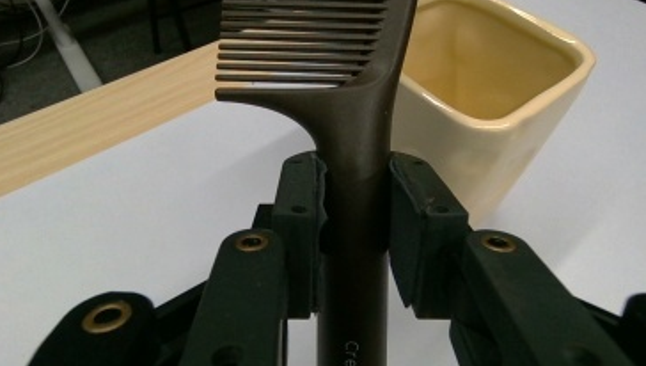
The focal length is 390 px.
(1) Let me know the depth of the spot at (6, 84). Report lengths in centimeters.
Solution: Somewhere near 127.3 cm.
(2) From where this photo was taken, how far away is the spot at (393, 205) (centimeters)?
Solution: I'd estimate 9.8 cm.
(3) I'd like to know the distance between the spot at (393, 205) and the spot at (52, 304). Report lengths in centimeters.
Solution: ~19.3 cm
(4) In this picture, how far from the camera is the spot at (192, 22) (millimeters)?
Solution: 1478 mm from the camera.
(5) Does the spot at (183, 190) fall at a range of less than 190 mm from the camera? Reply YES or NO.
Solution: NO
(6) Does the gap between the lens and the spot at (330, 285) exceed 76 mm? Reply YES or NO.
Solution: YES
